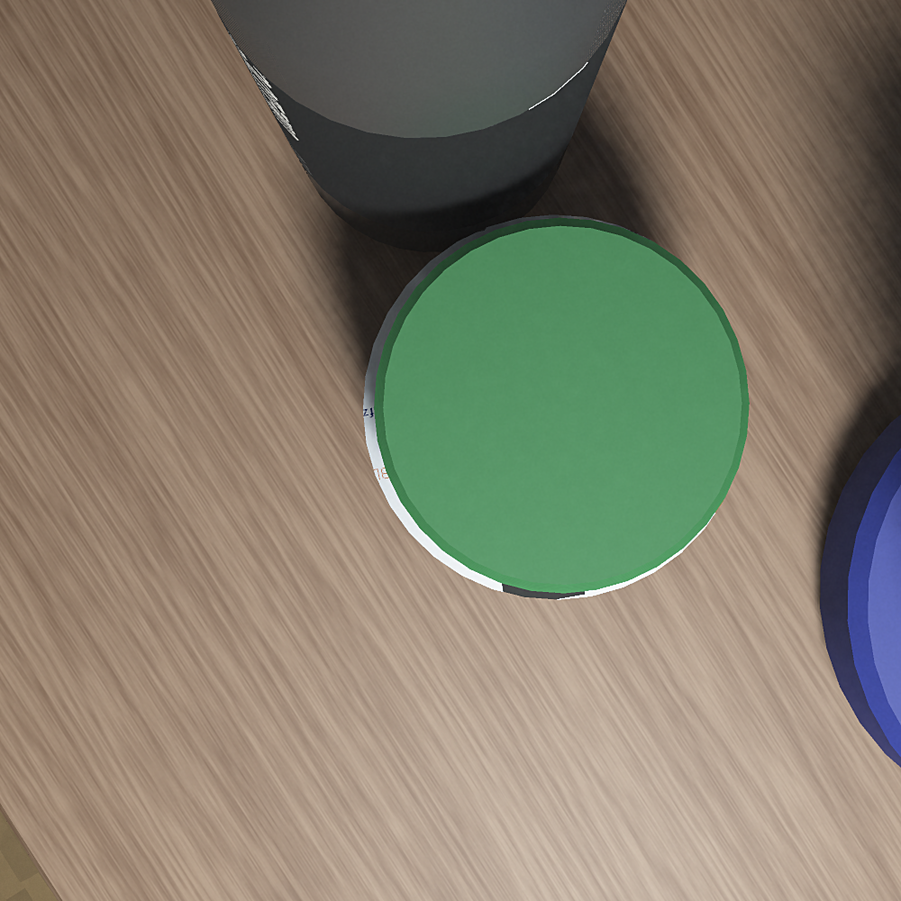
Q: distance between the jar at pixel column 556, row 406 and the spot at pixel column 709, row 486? 3.6 cm
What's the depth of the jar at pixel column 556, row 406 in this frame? 29.6 cm
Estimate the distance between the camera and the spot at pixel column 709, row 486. 29.6 cm
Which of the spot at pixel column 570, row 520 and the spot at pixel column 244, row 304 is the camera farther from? the spot at pixel column 244, row 304
